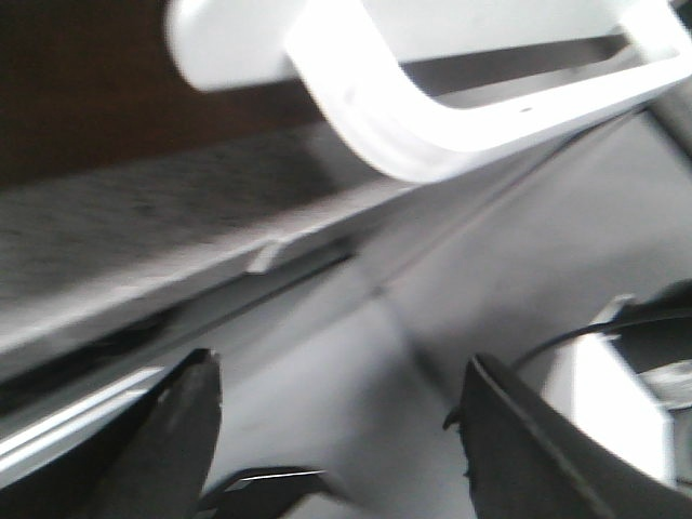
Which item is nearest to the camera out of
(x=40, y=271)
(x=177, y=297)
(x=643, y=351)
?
(x=40, y=271)

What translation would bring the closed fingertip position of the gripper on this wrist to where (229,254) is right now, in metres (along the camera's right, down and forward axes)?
(-0.051, -0.026, 0.118)

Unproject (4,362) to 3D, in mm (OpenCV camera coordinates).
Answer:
(-123, 45, 194)

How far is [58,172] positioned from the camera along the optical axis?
96 mm

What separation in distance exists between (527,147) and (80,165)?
8.2 centimetres

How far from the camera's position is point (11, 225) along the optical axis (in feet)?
0.634

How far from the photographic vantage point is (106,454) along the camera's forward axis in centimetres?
7.3

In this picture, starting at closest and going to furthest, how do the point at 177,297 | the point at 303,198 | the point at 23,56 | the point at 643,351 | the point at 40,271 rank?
1. the point at 23,56
2. the point at 40,271
3. the point at 177,297
4. the point at 303,198
5. the point at 643,351

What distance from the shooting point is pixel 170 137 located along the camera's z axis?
10.4cm

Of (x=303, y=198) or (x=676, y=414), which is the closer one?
(x=303, y=198)

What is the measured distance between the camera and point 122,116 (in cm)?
9.1

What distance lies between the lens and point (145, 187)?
0.742 feet

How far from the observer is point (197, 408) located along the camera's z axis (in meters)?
0.091

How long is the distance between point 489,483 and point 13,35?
0.103 meters

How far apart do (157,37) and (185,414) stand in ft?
0.189

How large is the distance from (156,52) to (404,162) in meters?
0.041

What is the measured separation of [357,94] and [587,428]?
0.995 ft

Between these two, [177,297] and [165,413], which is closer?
[165,413]

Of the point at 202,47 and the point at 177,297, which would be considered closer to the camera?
the point at 202,47

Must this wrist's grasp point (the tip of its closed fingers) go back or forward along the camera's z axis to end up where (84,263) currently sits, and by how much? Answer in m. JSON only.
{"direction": "forward", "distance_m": 0.085}

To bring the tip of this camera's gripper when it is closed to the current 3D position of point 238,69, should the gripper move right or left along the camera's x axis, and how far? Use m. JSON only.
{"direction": "left", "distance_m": 0.017}

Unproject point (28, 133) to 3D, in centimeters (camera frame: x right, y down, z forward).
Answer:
(-4.9, -1.6, 8.3)

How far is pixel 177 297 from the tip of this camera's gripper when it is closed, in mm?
144

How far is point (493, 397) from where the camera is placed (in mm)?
96

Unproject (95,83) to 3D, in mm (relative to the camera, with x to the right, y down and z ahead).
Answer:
(-38, -23, 81)

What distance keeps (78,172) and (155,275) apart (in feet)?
0.393

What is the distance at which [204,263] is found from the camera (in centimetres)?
22.7
